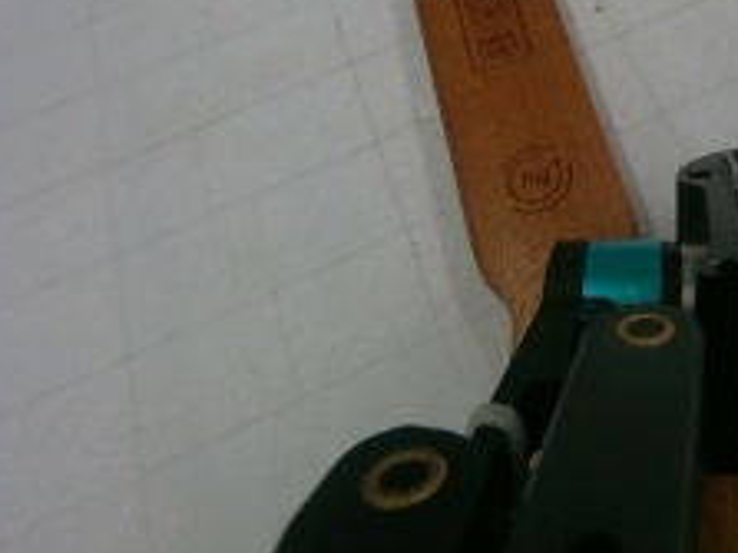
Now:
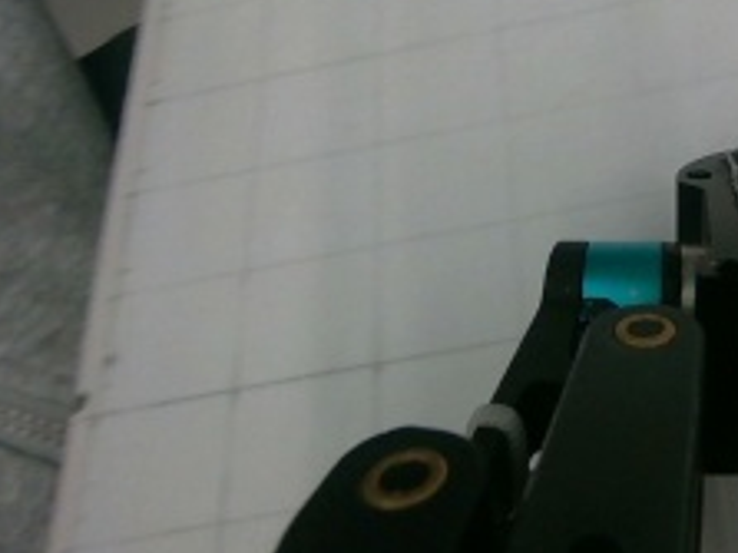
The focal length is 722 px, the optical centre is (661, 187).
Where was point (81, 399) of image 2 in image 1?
out of view
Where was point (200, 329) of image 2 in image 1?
out of view
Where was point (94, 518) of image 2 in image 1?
out of view
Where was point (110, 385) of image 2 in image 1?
out of view
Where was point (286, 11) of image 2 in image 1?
out of view
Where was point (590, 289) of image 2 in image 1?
on the gripper
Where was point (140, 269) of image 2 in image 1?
out of view
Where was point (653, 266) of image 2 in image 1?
on the gripper
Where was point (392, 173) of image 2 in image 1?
out of view
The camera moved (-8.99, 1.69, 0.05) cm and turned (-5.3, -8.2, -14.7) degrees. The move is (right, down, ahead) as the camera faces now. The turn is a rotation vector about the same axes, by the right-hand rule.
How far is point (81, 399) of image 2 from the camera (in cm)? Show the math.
Match in image 1: out of view, so can't triangulate
Depth: about 11.5 cm
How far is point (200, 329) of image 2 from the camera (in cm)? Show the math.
Match in image 1: out of view, so can't triangulate
Depth: about 11.7 cm
